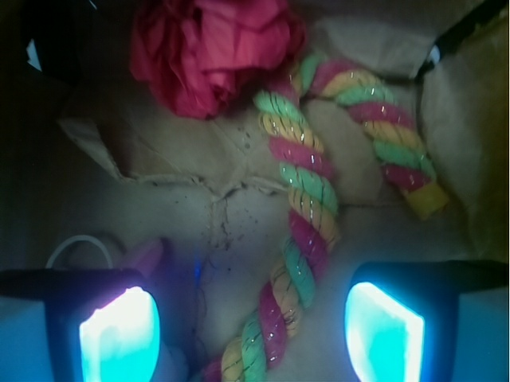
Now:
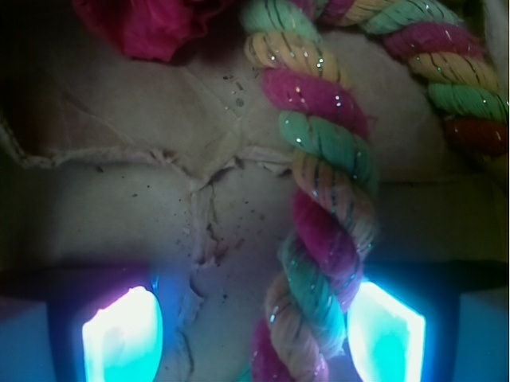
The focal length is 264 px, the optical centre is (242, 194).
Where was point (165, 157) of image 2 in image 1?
[199, 181]
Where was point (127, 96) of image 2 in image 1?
[176, 140]
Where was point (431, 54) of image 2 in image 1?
[373, 122]
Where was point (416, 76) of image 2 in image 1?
[366, 133]
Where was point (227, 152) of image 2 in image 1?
[236, 179]
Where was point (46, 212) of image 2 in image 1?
[119, 209]
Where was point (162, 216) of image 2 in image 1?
[193, 216]
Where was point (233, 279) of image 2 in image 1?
[235, 259]
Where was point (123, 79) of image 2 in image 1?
[175, 129]
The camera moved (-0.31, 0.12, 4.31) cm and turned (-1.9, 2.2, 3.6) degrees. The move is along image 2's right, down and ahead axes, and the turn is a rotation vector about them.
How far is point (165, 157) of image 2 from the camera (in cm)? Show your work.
In image 1: (199, 181)
Lens distortion: small
With the camera's turn undone = (199, 181) rotated by (1.9, -2.2, -3.6) degrees = (187, 175)
Shift in x = 187 - 165 = 22 px
Pixels from centre = 187 - 242 = -55 px
Depth = (focal length * move right - pixels from centre * move ahead) / shift = (264 * (-0.31) - (-55) * 4.31) / 22 = (-81.84 - (-237.05)) / 22 = 155.21 / 22 = 7.1 cm
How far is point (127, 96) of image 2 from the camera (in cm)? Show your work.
In image 1: (176, 140)
Lens distortion: small
With the camera's turn undone = (176, 140) rotated by (1.9, -2.2, -3.6) degrees = (161, 135)
Shift in y = 135 - 96 = 39 px
Pixels from centre = 135 - 194 = -59 px
Depth = (focal length * move down - pixels from centre * move ahead) / shift = (264 * 0.12 - (-59) * 4.31) / 39 = (31.68 - (-254.29)) / 39 = 285.97 / 39 = 7.3 cm
